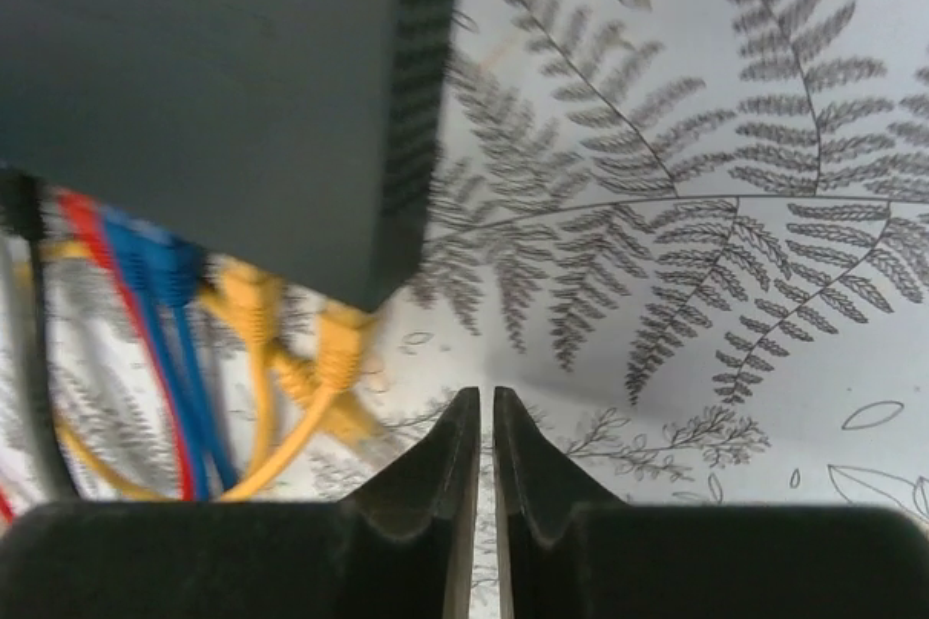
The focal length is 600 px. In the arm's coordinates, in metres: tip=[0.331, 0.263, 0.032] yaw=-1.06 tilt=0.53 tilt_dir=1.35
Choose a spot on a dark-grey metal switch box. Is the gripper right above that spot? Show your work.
Dark-grey metal switch box: pixel (242, 95)
Spot straight below the gripper: (489, 395)
Error right in the image: about -0.046 m
Error up in the image: about 0.072 m
Image right, in the arm's axes = (cos(yaw), sin(yaw)) = (cos(-1.06), sin(-1.06)) = (0.489, -0.872)
Image up, in the arm's axes = (-sin(yaw), cos(yaw)) = (0.872, 0.489)
Move = error right * image right + error up * image up = -0.046 * (0.489, -0.872) + 0.072 * (0.872, 0.489) = (0.040, 0.075) m
Goal = tip + move = (0.331, 0.263) + (0.040, 0.075) = (0.371, 0.338) m
Length of the move = sqrt(0.040^2 + 0.075^2) = 0.085 m
Lined up (within 0.02 m)? 0.085 >= 0.02, so no
